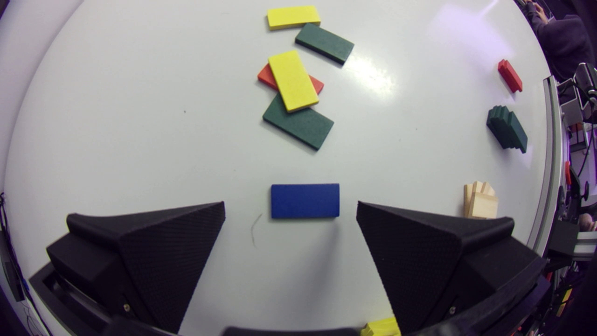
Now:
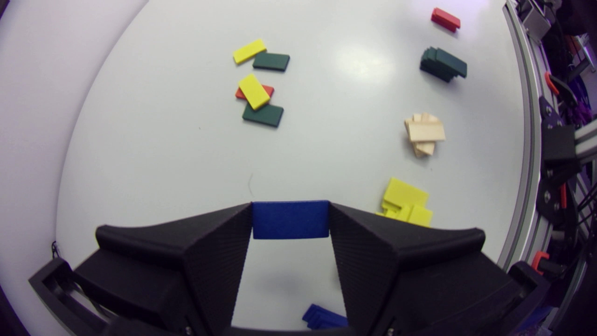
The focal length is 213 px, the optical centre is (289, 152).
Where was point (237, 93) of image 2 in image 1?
[263, 73]
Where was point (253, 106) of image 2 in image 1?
[289, 106]
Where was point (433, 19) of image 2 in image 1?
[499, 71]
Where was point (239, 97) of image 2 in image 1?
[264, 82]
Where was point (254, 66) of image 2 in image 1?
[298, 41]
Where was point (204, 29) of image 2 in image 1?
out of view
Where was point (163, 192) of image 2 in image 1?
[115, 194]
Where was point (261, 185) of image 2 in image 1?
[273, 235]
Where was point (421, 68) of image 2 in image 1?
[488, 125]
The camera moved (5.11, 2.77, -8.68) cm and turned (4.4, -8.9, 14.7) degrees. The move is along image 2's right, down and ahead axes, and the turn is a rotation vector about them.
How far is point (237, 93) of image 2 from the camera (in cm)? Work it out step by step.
Same point in image 1: (263, 73)
Lens distortion: small
Corrected for the turn = (263, 73) rotated by (-4.4, 8.9, -14.7) degrees = (280, 97)
Parallax in x = 280 - 237 = 43 px
Pixels from centre = 280 - 289 = -9 px
Depth = (focal length · move right - pixels from centre · move ahead) / parallax = (213 · 5.11 - (-9) · (-8.68)) / 43 = (1088.43 - 78.12) / 43 = 1010.31 / 43 = 23.5 cm
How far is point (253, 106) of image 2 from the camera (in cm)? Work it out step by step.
Same point in image 1: (289, 106)
Lens distortion: small
Corrected for the turn = (289, 106) rotated by (-4.4, 8.9, -14.7) degrees = (312, 120)
Parallax in x = 312 - 253 = 59 px
Pixels from centre = 312 - 289 = 23 px
Depth = (focal length · move right - pixels from centre · move ahead) / parallax = (213 · 5.11 - 23 · (-8.68)) / 59 = (1088.43 - (-199.64)) / 59 = 1288.07 / 59 = 21.8 cm
